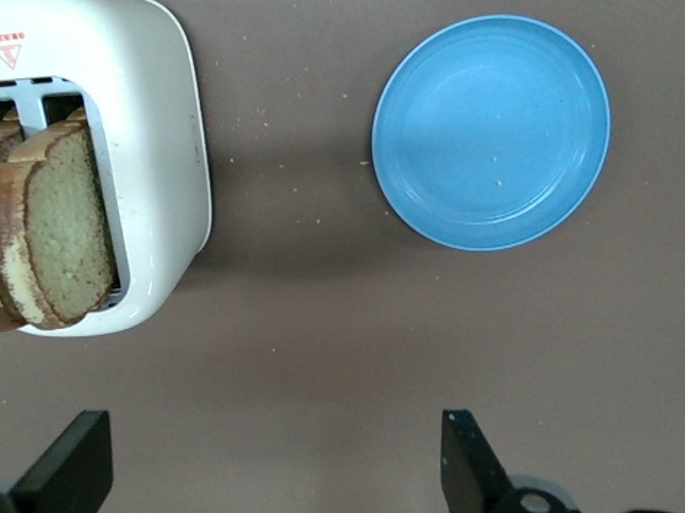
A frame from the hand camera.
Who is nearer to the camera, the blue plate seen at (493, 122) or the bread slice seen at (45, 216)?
The bread slice.
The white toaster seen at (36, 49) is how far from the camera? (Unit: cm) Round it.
It's roughly 32 cm from the lens.
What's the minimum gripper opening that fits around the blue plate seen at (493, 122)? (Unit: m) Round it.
0.20 m
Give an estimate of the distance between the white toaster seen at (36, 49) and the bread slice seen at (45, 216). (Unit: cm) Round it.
Best guess: 10 cm.
